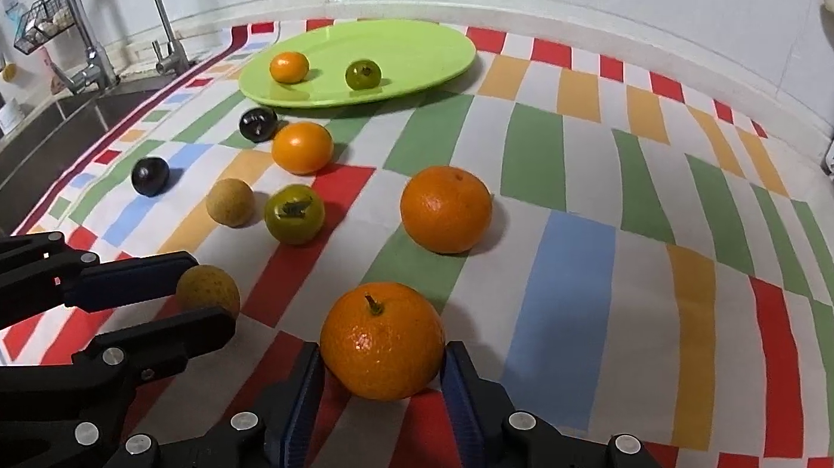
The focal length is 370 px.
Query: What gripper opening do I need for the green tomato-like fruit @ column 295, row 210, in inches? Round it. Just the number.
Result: 1
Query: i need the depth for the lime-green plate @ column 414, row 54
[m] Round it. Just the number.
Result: 0.31
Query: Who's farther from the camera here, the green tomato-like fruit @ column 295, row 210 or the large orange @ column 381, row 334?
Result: green tomato-like fruit
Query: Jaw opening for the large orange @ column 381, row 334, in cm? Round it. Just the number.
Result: 4
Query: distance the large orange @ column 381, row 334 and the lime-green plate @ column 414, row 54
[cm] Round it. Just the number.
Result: 30
